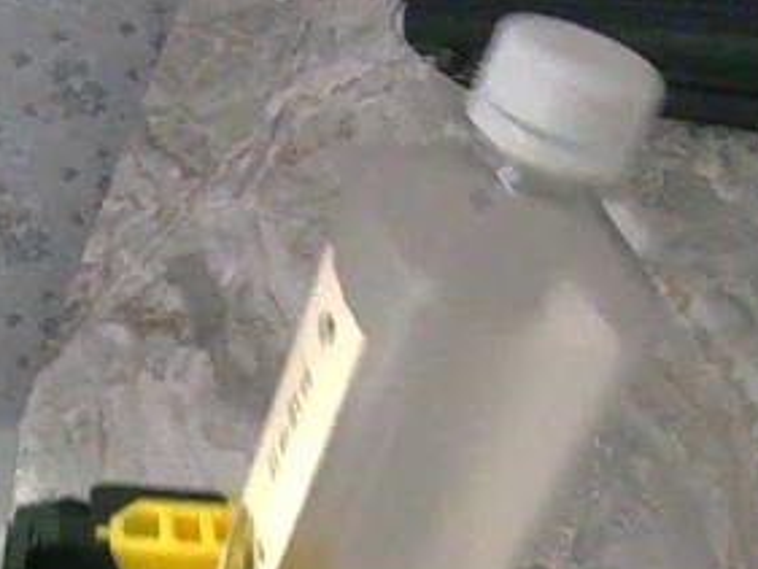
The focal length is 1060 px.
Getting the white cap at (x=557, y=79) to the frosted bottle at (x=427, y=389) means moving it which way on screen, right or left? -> left
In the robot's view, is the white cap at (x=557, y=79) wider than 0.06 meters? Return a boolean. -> false
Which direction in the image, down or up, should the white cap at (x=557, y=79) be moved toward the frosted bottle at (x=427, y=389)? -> down
